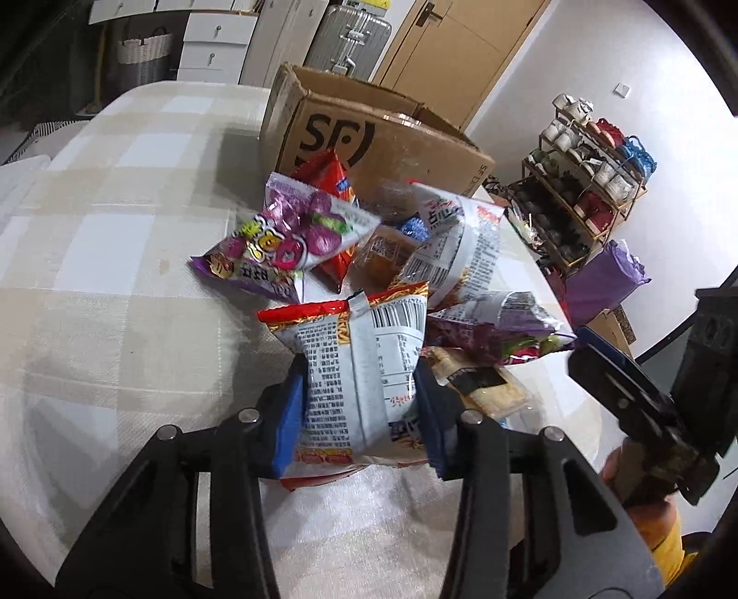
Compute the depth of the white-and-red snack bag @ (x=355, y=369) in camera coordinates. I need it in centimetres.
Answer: 9.6
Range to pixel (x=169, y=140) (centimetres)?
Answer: 19.8
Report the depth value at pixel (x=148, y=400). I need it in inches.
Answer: 3.6
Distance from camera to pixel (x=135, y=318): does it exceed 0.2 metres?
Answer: no
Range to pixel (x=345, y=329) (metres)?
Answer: 0.102
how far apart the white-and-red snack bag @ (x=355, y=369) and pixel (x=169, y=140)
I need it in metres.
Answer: 0.272
